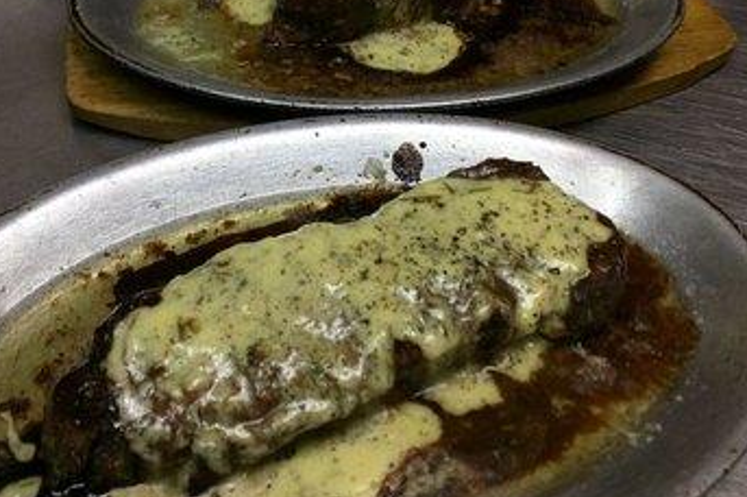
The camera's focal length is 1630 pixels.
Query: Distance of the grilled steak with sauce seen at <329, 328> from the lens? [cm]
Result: About 59.3 cm from the camera.
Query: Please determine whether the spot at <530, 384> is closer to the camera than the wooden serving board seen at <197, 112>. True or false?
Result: True
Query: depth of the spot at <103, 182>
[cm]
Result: Roughly 66.4 cm.
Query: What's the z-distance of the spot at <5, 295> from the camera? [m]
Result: 0.629 m from the camera.
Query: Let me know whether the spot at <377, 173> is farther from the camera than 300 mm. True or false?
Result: True
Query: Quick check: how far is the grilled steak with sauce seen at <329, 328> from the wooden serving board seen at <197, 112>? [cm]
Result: approx 17.6 cm
